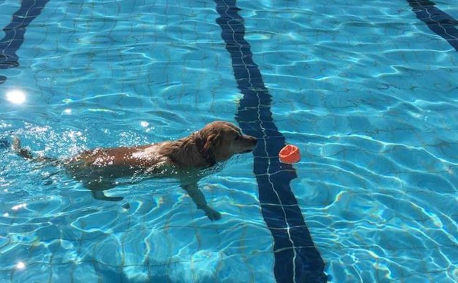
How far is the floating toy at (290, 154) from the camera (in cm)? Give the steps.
Edge pixels: (278, 154), (300, 154)
Physical span ≈ 21.6 cm
Apparent span = 300 - 278 = 22 px
Focal length ≈ 630 px
Depth = focal length * physical span / apparent span = 630 * 21.6 / 22 = 618.5 cm
